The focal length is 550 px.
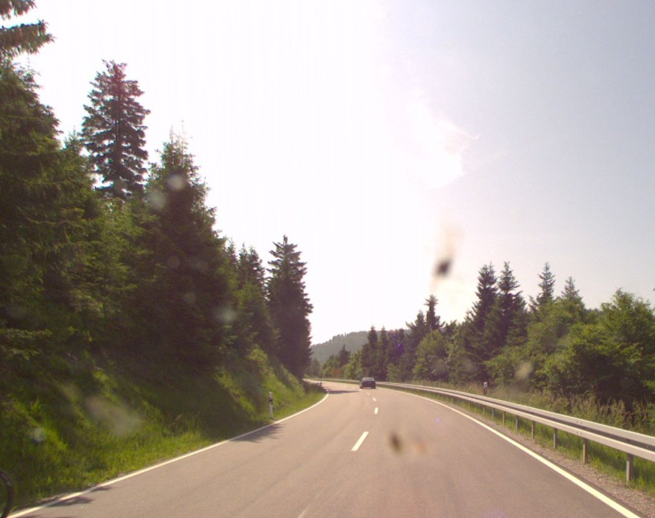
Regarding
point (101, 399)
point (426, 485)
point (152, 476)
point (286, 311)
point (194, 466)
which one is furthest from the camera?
point (286, 311)

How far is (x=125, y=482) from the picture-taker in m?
8.74

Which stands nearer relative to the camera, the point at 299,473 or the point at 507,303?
the point at 299,473

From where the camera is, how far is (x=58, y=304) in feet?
65.5

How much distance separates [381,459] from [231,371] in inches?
832

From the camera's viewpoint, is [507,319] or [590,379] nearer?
[590,379]

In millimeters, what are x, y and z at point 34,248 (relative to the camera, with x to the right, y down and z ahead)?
(-6849, -86, 14581)

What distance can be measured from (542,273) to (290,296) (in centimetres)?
2874

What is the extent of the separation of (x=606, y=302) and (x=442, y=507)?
86.8ft

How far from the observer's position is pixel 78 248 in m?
15.4

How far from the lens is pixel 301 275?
235 ft

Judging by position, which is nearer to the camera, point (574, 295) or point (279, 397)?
point (279, 397)

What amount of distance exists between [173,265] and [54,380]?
28.2 feet

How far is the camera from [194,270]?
2331cm

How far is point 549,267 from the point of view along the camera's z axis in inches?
1933

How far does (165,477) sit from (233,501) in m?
2.95

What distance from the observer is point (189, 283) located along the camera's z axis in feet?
73.4

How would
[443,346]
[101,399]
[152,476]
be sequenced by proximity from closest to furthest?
[152,476] → [101,399] → [443,346]

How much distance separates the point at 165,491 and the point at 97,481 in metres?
1.95

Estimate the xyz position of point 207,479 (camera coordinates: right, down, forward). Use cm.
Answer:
(-187, 340, 842)

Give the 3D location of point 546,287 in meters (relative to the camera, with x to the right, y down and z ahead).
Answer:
(20.39, 2.43, 48.99)

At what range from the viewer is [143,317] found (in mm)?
22832

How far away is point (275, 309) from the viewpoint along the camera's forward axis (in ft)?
209
